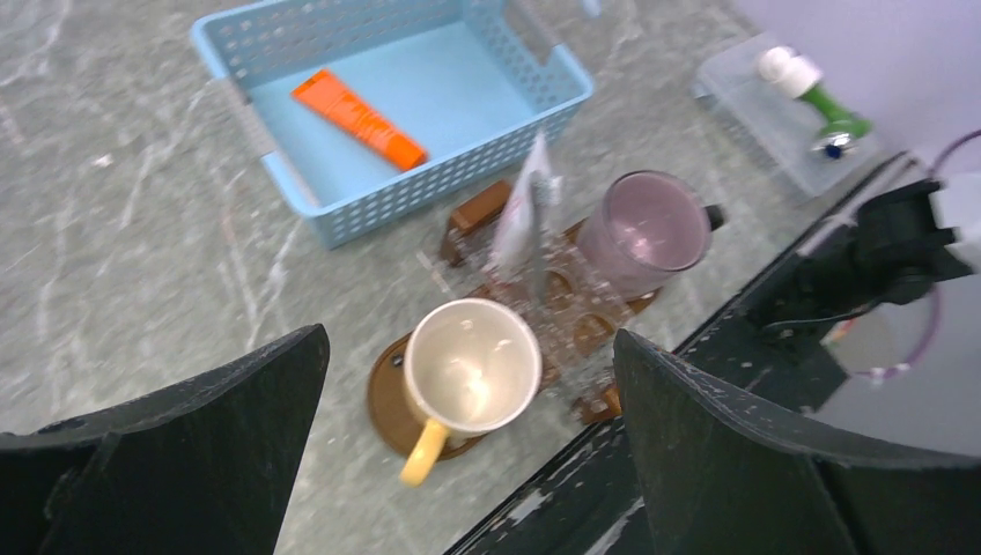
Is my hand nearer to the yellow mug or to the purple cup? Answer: the yellow mug
